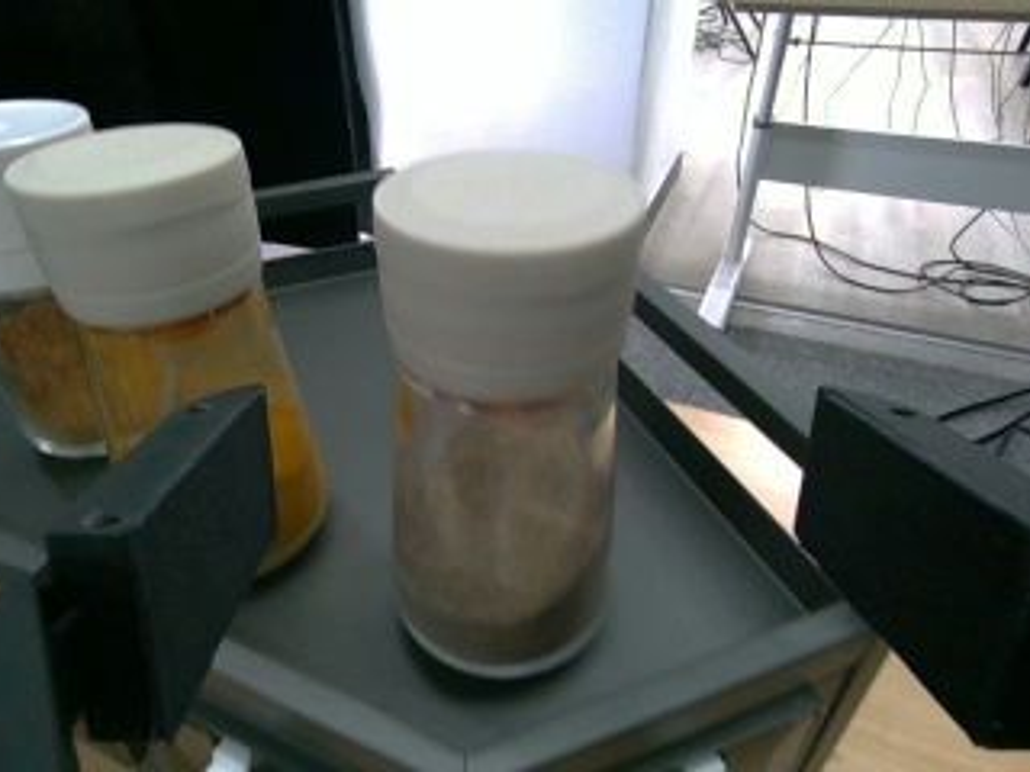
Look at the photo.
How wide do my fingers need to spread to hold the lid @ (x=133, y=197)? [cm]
5.1 cm
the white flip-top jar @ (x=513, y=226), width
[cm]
5.0 cm
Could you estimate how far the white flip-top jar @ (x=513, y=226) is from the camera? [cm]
13.2 cm
